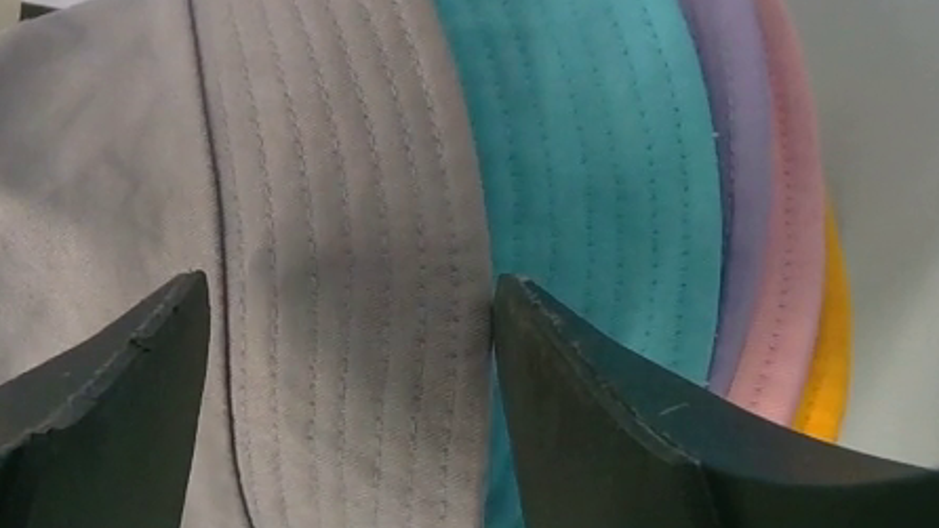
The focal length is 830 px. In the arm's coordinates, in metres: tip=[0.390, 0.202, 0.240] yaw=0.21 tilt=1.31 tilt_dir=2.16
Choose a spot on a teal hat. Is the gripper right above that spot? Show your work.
Teal hat: pixel (563, 17)
Spot straight below the gripper: (432, 275)
Error right in the image ≈ 0.005 m
Error up in the image ≈ 0.061 m
Image right, in the arm's axes = (cos(yaw), sin(yaw)) = (cos(0.21), sin(0.21)) = (0.978, 0.208)
Image up, in the arm's axes = (-sin(yaw), cos(yaw)) = (-0.208, 0.978)
Move = error right × image right + error up × image up = 0.005 × (0.978, 0.208) + 0.061 × (-0.208, 0.978) = (-0.008, 0.061) m
Goal = tip + move = (0.390, 0.202) + (-0.008, 0.061) = (0.382, 0.263) m
Length of the move = √((-0.008)² + 0.061²) = 0.062 m
Lined up (within 0.02 m)? 0.062 ≥ 0.02, so no
